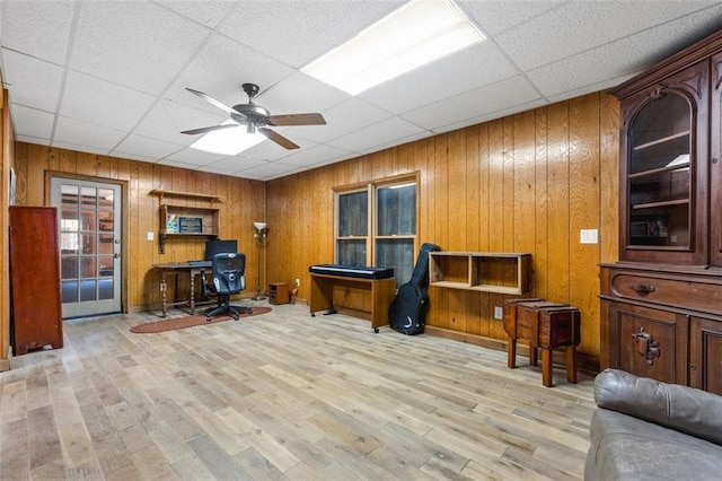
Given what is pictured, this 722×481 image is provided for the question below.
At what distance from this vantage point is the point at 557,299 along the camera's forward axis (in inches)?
124

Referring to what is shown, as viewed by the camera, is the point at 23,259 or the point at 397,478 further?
the point at 23,259

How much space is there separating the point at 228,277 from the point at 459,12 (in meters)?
4.32

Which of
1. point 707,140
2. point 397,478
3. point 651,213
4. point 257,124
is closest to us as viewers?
point 397,478

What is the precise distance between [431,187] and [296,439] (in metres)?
3.15

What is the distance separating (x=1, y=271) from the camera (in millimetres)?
2857

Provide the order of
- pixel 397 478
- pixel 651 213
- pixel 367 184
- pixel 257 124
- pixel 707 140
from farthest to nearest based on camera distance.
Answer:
pixel 367 184, pixel 257 124, pixel 651 213, pixel 707 140, pixel 397 478

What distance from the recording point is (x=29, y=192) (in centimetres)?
447

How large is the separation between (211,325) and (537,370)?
3.93 m

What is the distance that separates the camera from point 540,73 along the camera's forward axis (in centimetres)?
260

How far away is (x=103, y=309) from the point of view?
509 cm

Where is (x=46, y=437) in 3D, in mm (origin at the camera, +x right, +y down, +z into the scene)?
(-1816, 1138, 1892)

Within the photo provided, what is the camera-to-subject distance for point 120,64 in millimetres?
2459

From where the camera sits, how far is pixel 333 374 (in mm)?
2830

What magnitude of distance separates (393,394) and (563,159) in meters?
2.63

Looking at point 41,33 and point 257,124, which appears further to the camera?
point 257,124

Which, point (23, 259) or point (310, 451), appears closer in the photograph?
point (310, 451)

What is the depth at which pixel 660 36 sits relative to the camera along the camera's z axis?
83.3 inches

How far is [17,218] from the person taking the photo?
3.37m

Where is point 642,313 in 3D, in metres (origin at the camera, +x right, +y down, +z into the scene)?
(1.87, 0.48, 2.17)

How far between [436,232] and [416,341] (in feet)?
4.39

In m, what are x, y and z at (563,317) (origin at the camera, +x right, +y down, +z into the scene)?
(1.62, 0.62, 2.61)

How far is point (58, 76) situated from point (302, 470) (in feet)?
11.2
